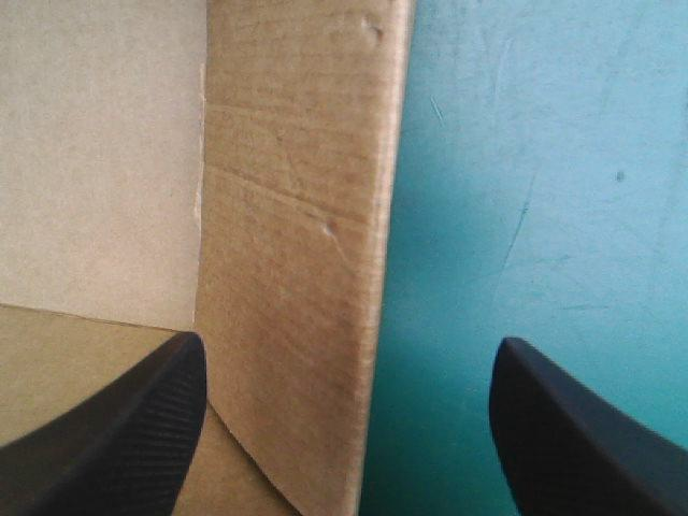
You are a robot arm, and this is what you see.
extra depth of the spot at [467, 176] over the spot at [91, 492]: 14.5 cm
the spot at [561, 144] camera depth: 20.9 cm
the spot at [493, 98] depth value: 21.0 cm
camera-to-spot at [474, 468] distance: 23.7 cm
